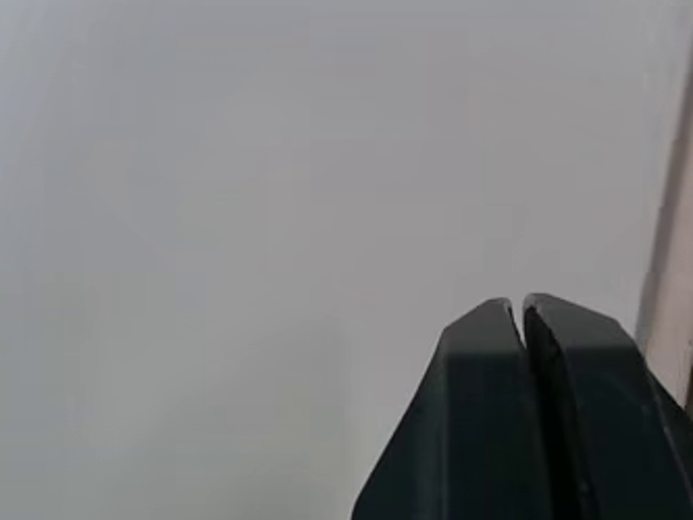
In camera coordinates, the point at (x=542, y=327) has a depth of 8.6 cm.
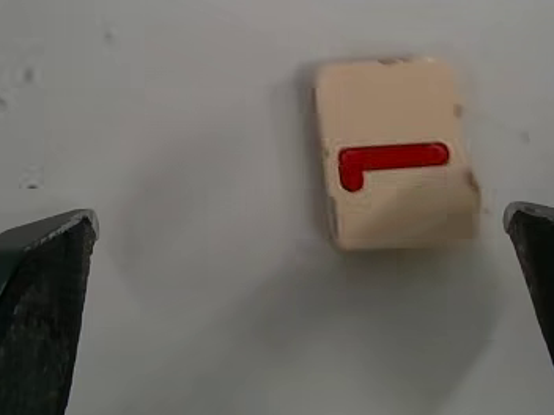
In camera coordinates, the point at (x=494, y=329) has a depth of 11.2 cm.
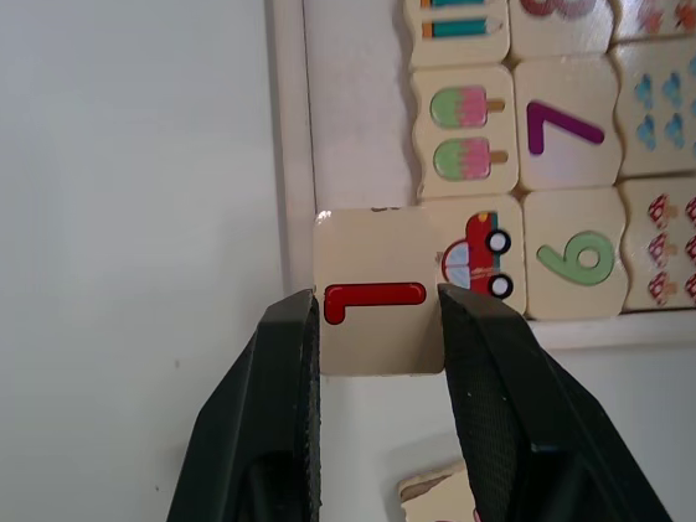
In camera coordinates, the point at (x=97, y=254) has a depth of 13.8 cm.
